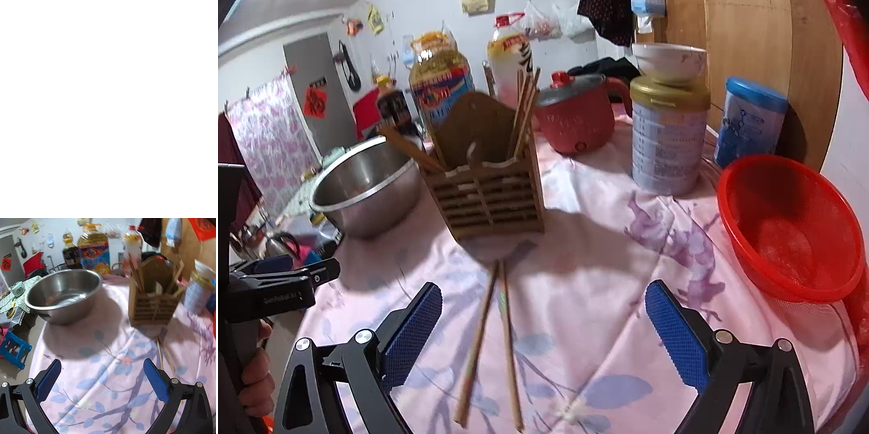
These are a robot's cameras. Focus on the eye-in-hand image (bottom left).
In camera coordinates, the steel bowl @ [64, 292] has a depth of 408 mm.
The depth of the holder @ [152, 307] is 257 mm.
In the real scene, the steel bowl @ [64, 292] and the loose chopsticks @ [159, 350] are separated by 430 mm, point to point.
Measured from the camera, the closer of the spot at [126, 378] and the loose chopsticks @ [159, 350] is the spot at [126, 378].
